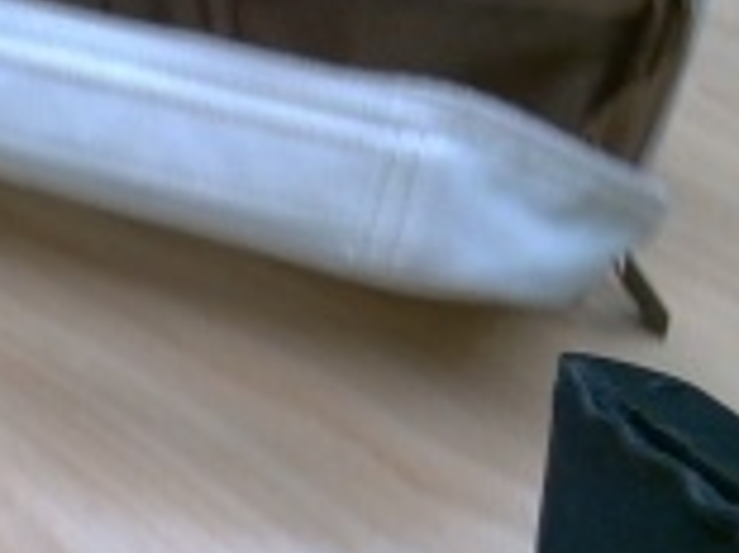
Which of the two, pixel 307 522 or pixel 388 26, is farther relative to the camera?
pixel 388 26

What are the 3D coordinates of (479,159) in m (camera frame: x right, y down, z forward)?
(0.019, -0.021, 0.204)

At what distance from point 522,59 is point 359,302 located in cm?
7.4

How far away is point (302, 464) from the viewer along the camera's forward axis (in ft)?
0.808

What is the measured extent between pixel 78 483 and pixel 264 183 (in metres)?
0.085

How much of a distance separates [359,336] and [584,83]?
0.085 metres

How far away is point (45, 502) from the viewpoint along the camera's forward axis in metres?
0.228

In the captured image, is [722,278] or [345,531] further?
[722,278]

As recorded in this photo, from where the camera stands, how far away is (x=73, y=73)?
21.0cm

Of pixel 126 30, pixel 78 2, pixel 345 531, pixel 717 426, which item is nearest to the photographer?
pixel 717 426

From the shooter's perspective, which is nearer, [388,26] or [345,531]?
[345,531]

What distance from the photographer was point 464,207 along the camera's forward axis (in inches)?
8.08

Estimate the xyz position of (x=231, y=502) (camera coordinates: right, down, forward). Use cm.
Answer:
(-3.2, 5.2, 23.6)

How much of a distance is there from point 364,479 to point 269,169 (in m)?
0.081

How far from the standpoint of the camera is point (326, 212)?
8.20 inches

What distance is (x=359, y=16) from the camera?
0.286m

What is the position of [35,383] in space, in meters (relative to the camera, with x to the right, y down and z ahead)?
(-0.084, 0.027, 0.250)

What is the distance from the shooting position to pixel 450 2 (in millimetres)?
279

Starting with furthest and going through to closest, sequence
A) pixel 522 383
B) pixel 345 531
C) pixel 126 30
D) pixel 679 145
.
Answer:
pixel 679 145 → pixel 522 383 → pixel 345 531 → pixel 126 30

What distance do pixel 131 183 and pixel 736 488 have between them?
0.513 ft

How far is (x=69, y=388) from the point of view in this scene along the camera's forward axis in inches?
9.86

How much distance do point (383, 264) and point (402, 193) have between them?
0.015 metres

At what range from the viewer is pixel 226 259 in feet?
0.947
